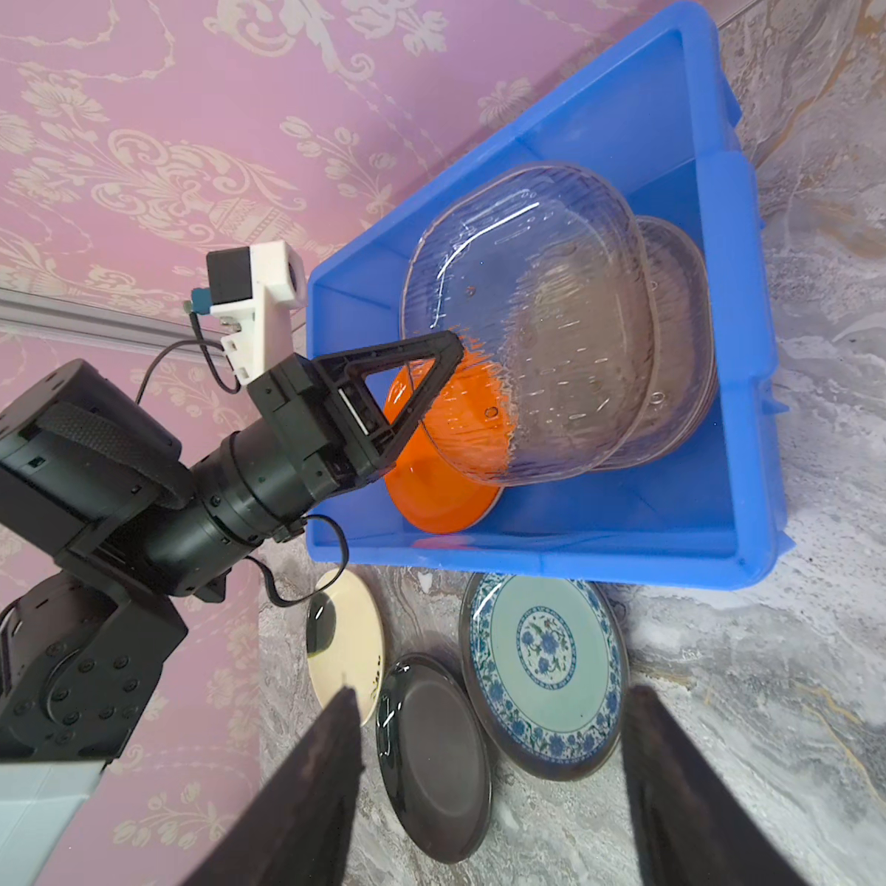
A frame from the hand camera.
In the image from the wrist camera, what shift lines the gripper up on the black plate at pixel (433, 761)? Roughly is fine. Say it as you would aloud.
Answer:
two inches to the left; fourteen inches down
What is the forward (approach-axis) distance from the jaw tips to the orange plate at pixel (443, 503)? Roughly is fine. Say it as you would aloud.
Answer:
eleven inches
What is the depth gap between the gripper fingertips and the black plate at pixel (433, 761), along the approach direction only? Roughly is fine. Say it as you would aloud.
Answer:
eight inches
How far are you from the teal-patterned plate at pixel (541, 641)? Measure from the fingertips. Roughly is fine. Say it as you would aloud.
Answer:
twelve inches
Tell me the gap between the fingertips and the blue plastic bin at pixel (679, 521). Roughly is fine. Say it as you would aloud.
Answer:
ten inches
